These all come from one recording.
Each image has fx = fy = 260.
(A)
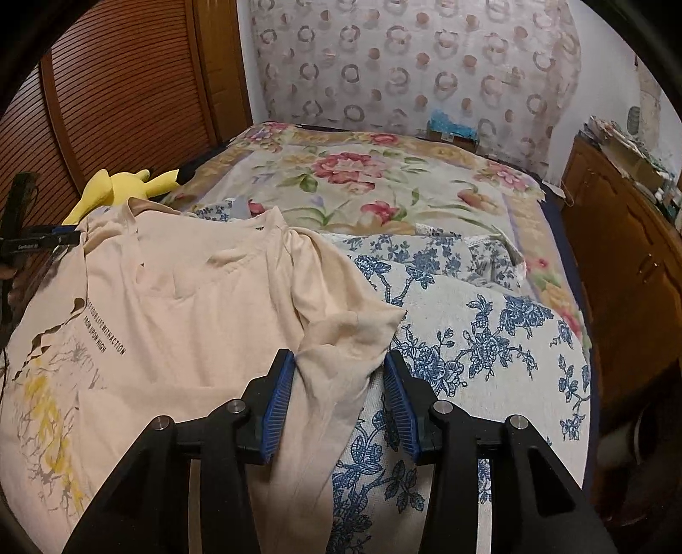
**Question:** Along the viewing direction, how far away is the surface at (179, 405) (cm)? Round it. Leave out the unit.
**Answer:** 12

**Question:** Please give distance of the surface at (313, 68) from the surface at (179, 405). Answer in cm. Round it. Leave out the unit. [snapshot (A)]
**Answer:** 204

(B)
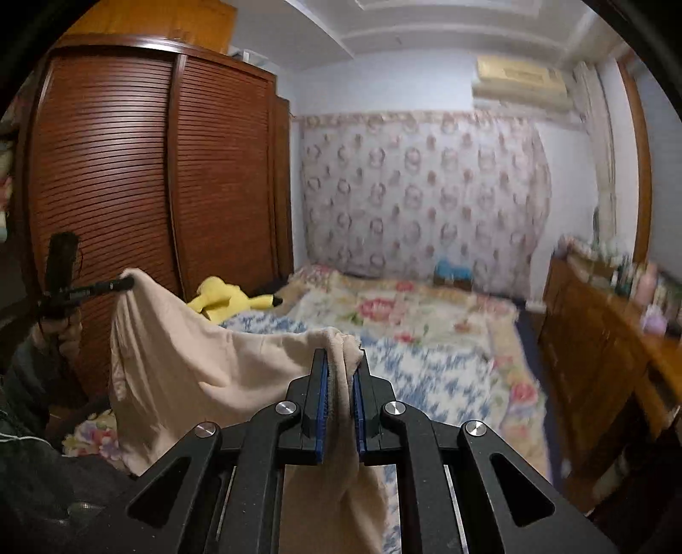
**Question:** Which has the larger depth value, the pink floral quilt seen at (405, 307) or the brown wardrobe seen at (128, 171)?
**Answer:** pink floral quilt

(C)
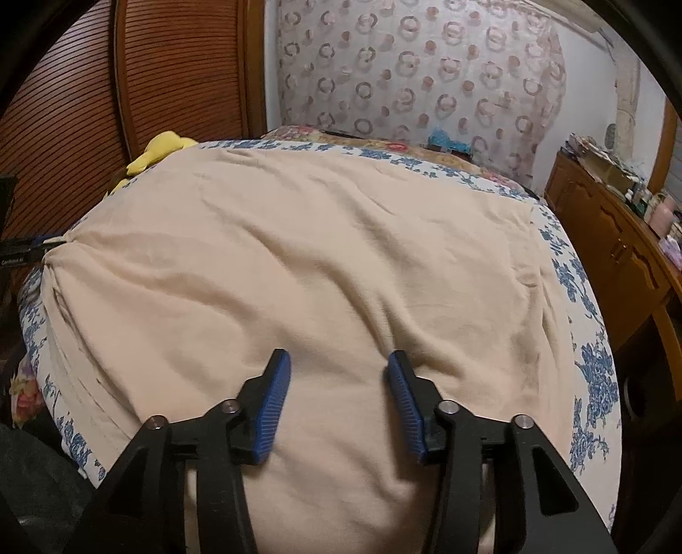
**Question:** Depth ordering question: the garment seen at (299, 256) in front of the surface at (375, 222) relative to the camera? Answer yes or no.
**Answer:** Yes

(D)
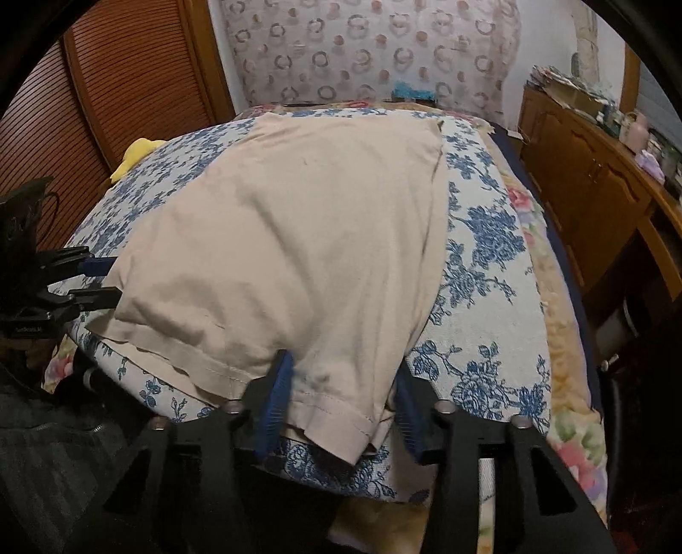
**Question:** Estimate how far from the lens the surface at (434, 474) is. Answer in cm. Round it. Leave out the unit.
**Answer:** 10

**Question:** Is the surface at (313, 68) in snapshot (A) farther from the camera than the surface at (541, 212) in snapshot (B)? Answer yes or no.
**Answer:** No

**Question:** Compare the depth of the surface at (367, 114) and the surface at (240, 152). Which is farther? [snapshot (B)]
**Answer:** surface at (367, 114)

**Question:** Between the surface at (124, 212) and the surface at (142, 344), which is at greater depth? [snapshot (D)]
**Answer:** surface at (124, 212)

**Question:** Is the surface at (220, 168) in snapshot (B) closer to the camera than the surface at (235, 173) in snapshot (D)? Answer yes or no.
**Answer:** No

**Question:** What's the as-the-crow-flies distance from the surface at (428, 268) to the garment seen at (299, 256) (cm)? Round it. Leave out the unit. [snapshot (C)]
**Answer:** 9

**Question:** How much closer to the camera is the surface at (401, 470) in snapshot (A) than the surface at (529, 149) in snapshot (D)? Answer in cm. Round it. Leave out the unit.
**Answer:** 124

